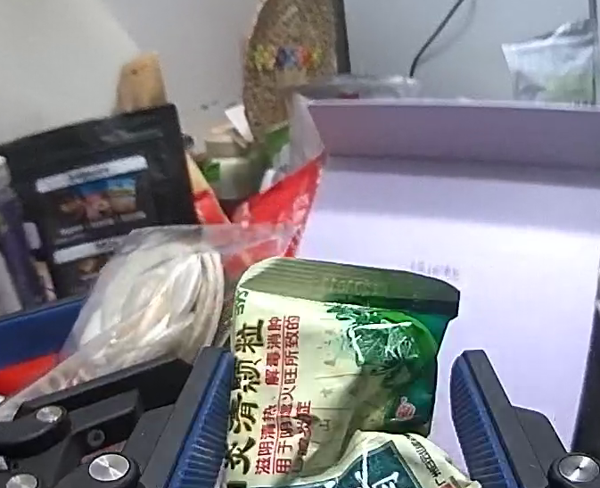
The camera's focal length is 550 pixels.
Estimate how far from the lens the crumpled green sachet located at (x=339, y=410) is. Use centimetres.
10.6
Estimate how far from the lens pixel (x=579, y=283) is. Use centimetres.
32.2
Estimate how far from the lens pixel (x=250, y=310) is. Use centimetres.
12.3
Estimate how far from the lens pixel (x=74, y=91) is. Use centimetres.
52.8
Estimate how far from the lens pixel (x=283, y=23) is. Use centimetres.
63.2
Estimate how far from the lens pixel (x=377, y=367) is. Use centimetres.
10.9
